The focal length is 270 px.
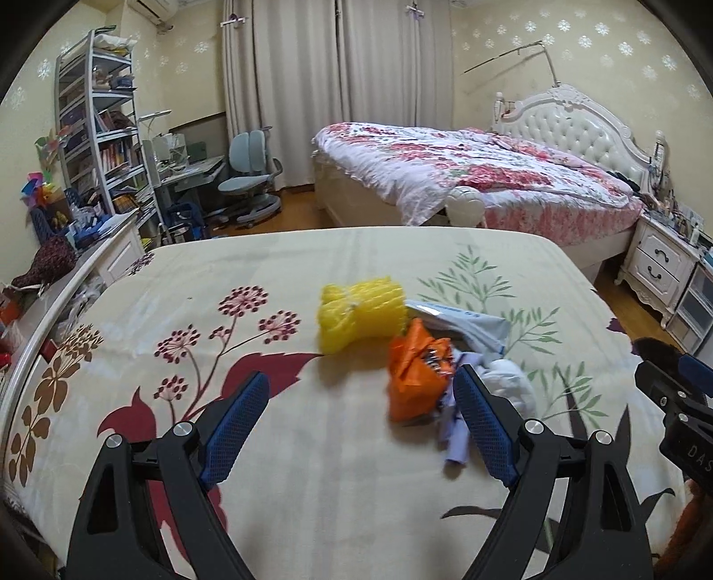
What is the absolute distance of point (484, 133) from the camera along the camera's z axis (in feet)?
6.005

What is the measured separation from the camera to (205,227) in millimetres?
1694

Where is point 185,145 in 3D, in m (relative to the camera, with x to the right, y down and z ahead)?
(-1.663, -1.492, 1.940)

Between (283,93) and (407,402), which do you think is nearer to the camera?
(407,402)

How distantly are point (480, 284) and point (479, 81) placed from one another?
3.382 m

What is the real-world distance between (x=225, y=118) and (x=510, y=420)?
2930mm

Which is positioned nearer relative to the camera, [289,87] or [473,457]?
[473,457]

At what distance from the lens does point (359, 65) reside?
6.516ft

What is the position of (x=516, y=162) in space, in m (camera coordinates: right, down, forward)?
(0.671, -0.581, 0.910)

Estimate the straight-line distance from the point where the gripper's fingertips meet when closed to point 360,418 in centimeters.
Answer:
5.7

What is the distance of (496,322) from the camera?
7.78 inches

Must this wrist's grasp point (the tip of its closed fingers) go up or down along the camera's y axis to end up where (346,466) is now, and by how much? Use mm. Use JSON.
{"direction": "down", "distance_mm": 64}

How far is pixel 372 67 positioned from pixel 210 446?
3.098 metres

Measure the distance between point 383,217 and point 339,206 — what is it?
0.888 meters

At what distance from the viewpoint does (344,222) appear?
1686 mm

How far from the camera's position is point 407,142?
46.74 inches

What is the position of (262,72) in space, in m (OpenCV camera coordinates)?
(-0.886, -2.107, 1.773)

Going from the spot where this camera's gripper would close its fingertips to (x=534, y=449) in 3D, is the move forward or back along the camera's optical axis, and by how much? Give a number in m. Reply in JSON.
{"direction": "back", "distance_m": 0.073}

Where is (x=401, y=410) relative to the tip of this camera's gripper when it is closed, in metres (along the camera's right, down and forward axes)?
(0.026, 0.030, 0.021)

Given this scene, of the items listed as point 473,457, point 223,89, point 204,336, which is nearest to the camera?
point 473,457

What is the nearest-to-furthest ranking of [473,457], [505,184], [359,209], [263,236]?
1. [473,457]
2. [263,236]
3. [505,184]
4. [359,209]

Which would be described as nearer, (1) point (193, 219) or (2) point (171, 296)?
(2) point (171, 296)

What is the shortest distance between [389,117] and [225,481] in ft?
10.146

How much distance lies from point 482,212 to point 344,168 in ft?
2.484

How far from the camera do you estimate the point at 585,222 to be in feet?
2.527

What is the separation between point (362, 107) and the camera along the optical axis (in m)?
2.281

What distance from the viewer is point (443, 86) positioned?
2.310m
